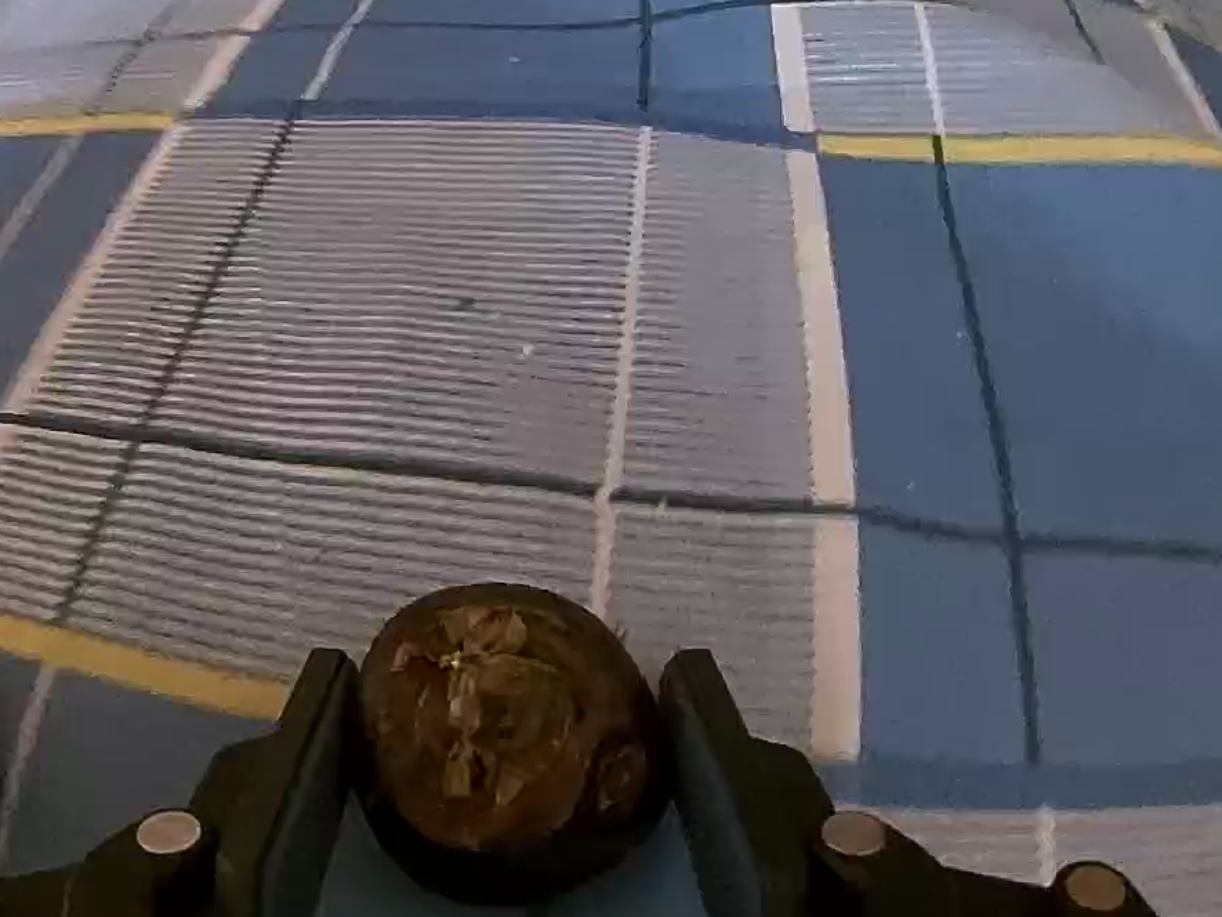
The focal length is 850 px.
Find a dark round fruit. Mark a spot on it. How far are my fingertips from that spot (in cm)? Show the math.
Where the fingertips would meet: pixel (515, 677), depth ≈ 12.9 cm
Dark round fruit: pixel (510, 740), depth ≈ 9.6 cm
Ahead = object depth − fingertip depth = 9.6 − 12.9 = -3.3 cm
Right of the fingertips ≈ -0.1 cm
Down from the fingertips ≈ -0.1 cm
Straight-line distance = √(ahead² + right² + down²) = √((-3.3)² + (-0.1)² + (-0.1)²) = 3.3 cm
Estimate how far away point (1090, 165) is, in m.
0.165
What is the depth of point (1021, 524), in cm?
13.6
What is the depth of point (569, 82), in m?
0.215
